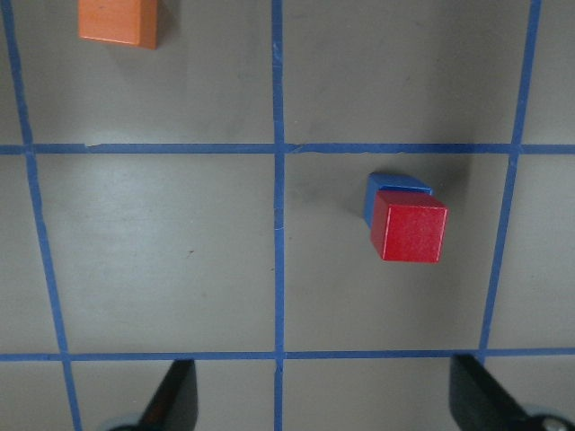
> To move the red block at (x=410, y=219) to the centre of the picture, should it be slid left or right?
left
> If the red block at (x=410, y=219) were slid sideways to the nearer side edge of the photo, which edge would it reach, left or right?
right
